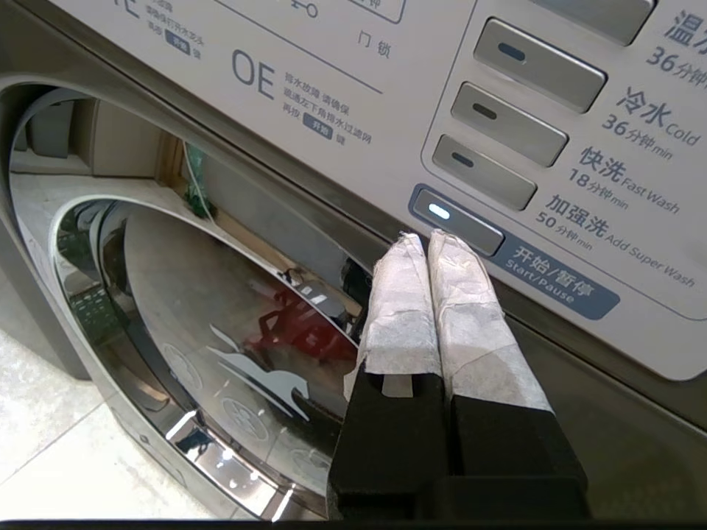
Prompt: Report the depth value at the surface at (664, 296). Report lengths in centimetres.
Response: It's about 12.4 cm away.

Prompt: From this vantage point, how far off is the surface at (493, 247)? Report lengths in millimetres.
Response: Maybe 146 mm.

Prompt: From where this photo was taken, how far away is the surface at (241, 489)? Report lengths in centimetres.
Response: It's 57.9 cm away.

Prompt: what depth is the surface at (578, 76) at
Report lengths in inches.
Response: Depth: 3.9 in.

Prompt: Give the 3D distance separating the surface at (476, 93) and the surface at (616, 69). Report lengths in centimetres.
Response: I'd say 3.2 cm.

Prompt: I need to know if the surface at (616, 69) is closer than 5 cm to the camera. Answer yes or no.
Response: no

